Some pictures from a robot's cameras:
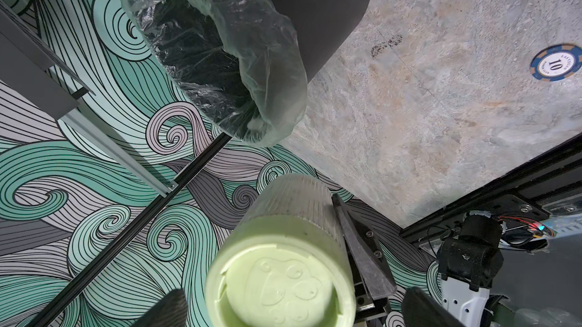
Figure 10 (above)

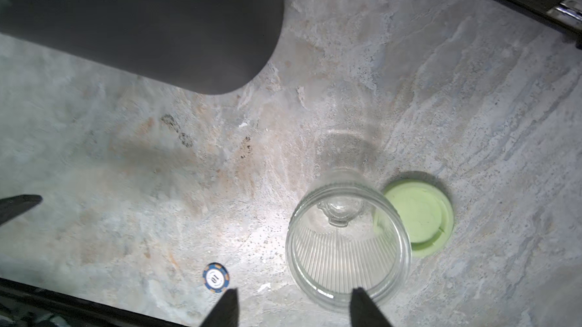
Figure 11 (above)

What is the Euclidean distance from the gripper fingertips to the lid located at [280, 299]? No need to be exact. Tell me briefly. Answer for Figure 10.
3 centimetres from the fingertips.

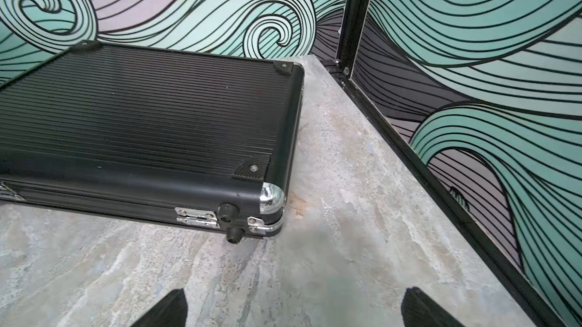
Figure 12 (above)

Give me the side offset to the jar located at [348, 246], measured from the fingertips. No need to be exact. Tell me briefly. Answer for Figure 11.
7 centimetres to the right.

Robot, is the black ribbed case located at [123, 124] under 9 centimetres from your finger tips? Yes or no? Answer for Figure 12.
No

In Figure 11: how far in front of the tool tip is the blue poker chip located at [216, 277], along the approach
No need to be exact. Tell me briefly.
About 15 centimetres.

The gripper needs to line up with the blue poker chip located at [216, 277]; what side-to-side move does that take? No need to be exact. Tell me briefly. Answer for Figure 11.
Estimate: 10 centimetres to the left.

